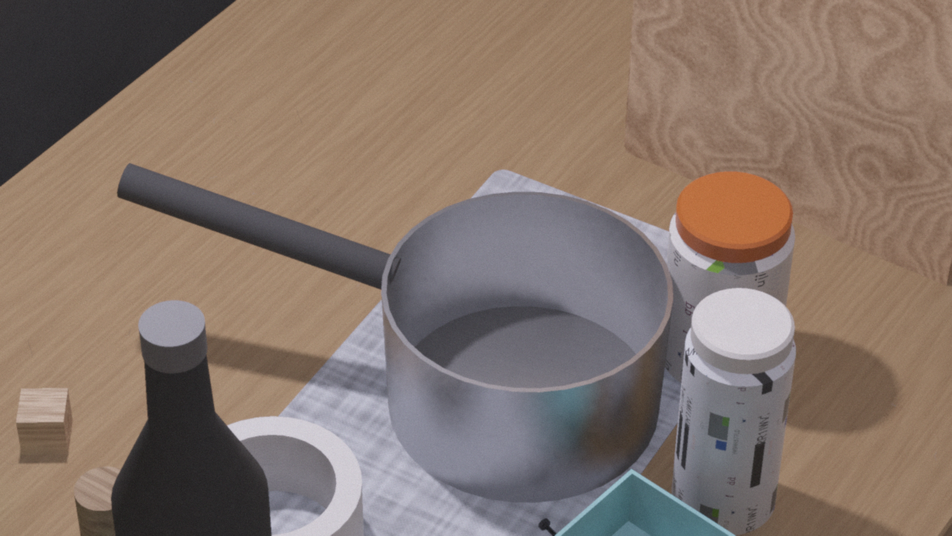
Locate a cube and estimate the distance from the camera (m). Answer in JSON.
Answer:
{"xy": [44, 421], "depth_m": 1.441}

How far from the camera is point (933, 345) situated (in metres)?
1.534

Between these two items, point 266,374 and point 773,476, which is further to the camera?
point 266,374

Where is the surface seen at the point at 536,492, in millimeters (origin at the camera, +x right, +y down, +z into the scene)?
(35, 130, 1427)

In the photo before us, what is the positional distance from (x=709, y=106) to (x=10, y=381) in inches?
18.90

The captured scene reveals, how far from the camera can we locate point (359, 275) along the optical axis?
4.746 ft

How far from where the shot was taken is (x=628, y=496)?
1404 mm

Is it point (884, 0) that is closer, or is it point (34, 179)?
point (884, 0)

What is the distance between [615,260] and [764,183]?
0.348 feet

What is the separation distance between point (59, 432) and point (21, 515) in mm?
55

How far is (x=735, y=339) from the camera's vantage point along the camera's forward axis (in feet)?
4.346

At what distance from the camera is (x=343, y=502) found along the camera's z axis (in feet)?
4.490

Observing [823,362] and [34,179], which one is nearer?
[823,362]

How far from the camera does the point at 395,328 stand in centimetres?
140.3

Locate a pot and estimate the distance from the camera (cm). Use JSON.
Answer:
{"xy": [493, 325], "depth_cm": 153.6}

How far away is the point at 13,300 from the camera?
1557 mm

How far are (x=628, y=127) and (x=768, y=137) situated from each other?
0.361 ft

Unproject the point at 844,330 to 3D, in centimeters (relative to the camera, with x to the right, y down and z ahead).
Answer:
(23.1, 3.9, 154.2)

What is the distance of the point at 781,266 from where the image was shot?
1.434m
